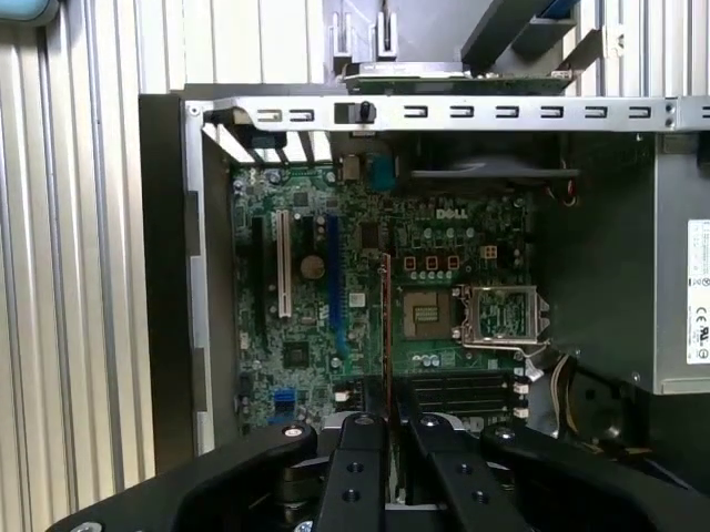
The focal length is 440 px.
1. From where this photo was taken, how far away is pixel (x=211, y=153)?
A. 0.30 meters
B. 0.15 meters
C. 0.61 meters
A
2. I want to know how far pixel (x=298, y=160) is from the camera.
A. 0.17 meters
B. 0.35 meters
C. 0.75 meters
B
3. Using depth, how far is pixel (x=456, y=471) from pixel (x=87, y=204)?
A. 0.22 meters
B. 0.39 meters
B
4. Need depth of pixel (x=336, y=241) from the camera.
A. 0.23 meters
B. 0.57 meters
C. 0.36 meters
C
5. If I'm looking through this camera, how far away is pixel (x=165, y=287)?
A. 0.21 meters
B. 0.15 meters
C. 0.10 meters
D. 0.07 meters
A
6. Give the 3D distance separating pixel (x=336, y=241) and pixel (x=211, y=153).
A. 0.07 meters
B. 0.12 meters
B
